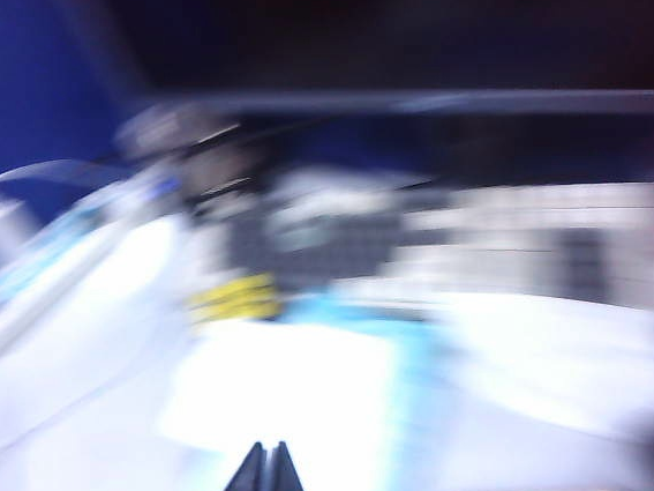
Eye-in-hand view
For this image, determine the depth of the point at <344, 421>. about 34.0 cm
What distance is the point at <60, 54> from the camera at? about 65.5 cm
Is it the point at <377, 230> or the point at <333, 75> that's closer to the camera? the point at <333, 75>
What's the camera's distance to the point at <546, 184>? about 49.7 cm
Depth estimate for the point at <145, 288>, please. about 60.4 cm
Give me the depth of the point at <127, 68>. about 50.9 cm
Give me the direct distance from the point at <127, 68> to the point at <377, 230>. about 28.8 cm
